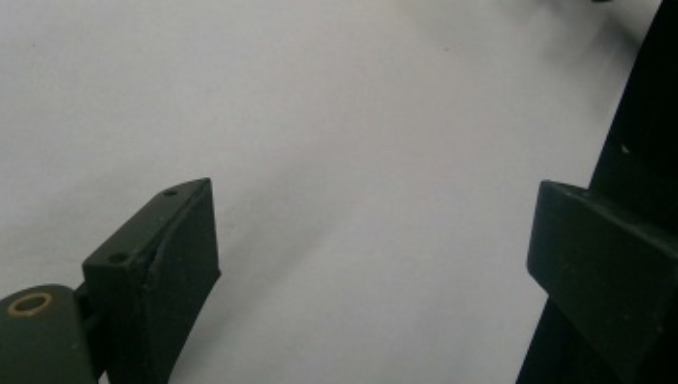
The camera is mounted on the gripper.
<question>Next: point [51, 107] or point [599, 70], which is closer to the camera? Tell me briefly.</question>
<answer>The closer one is point [51, 107].</answer>
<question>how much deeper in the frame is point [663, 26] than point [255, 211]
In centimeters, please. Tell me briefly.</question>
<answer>Point [663, 26] sits 23.5 centimetres further back.</answer>
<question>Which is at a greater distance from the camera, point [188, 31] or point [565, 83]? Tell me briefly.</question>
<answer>It would be point [565, 83].</answer>
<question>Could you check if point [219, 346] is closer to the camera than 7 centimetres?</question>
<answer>no</answer>
